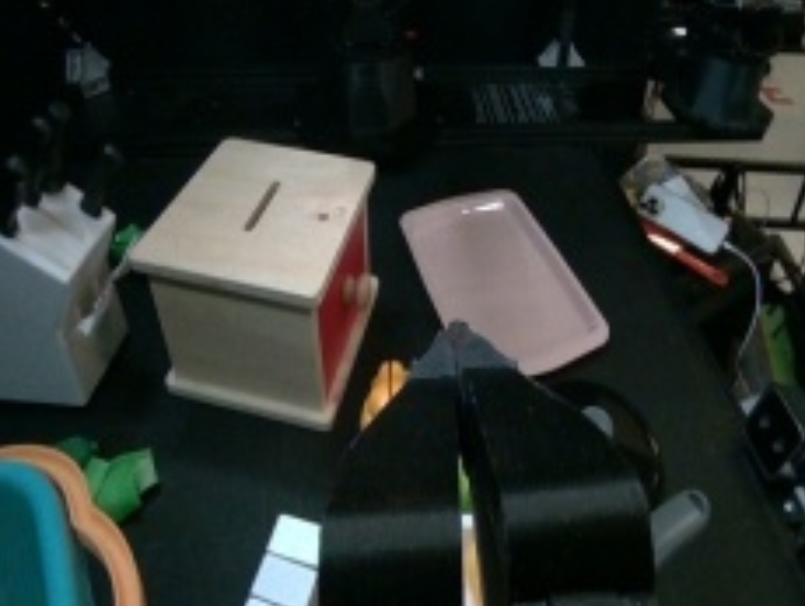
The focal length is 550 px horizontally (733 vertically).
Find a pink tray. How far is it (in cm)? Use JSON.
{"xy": [484, 264], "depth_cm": 55.4}
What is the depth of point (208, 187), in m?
0.430
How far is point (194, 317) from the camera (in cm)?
40.0
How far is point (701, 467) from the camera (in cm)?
42.1
